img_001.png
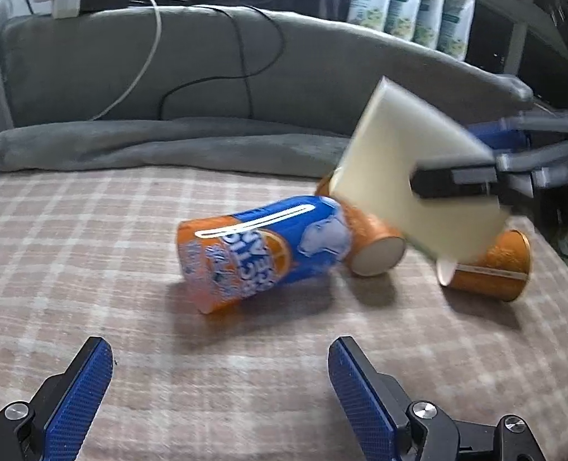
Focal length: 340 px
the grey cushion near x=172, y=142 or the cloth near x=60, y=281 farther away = The grey cushion
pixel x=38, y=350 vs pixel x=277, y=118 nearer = Pixel x=38, y=350
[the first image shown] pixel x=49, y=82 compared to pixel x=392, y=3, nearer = Pixel x=49, y=82
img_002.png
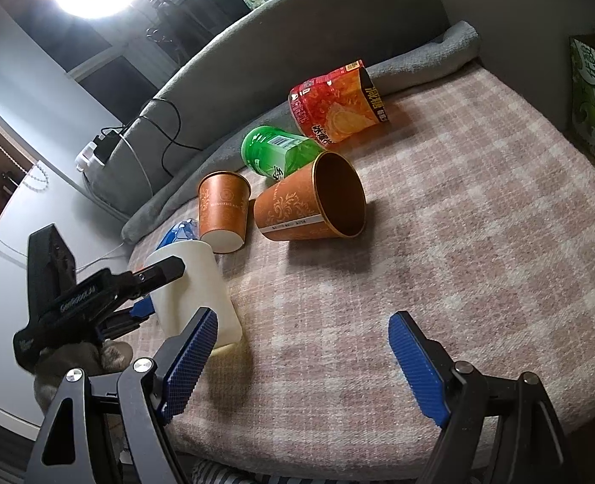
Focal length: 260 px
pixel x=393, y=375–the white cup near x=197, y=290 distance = 154mm
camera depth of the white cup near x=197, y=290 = 192mm
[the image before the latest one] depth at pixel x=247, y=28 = 357mm
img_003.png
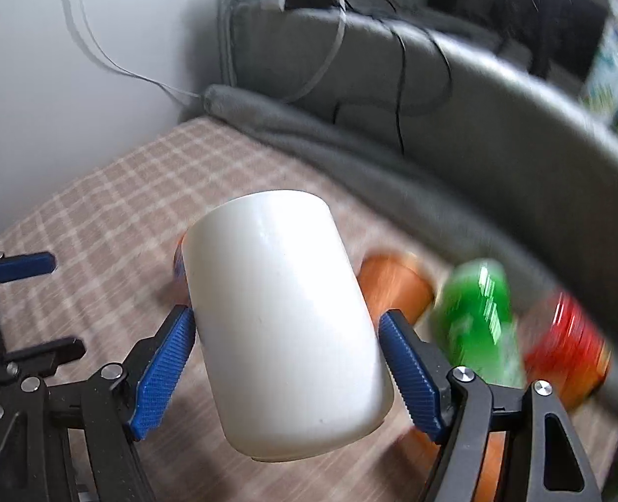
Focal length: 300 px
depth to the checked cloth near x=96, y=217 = 301mm
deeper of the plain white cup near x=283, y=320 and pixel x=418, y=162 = Pixel x=418, y=162
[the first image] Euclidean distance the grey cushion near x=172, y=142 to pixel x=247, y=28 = 166mm
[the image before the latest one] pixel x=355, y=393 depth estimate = 149mm
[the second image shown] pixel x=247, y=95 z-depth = 363mm
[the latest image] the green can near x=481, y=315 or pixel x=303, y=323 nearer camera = Pixel x=303, y=323
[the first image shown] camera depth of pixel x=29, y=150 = 327mm
